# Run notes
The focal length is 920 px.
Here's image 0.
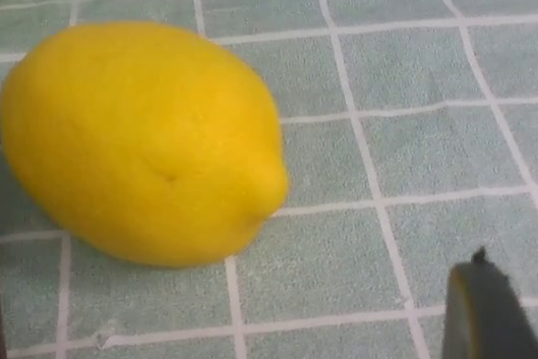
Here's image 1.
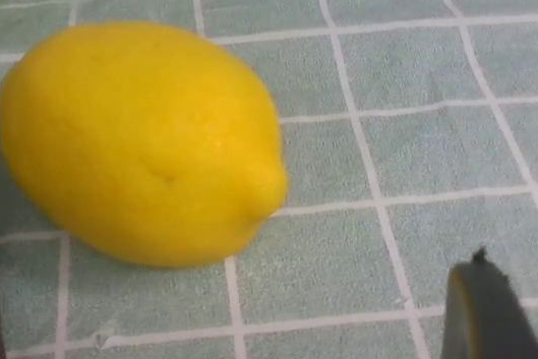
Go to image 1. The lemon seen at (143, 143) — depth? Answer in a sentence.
The lemon seen at (143, 143) is at a depth of 9.1 inches.
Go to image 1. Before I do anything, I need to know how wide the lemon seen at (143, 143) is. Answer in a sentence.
The lemon seen at (143, 143) has a width of 3.1 inches.
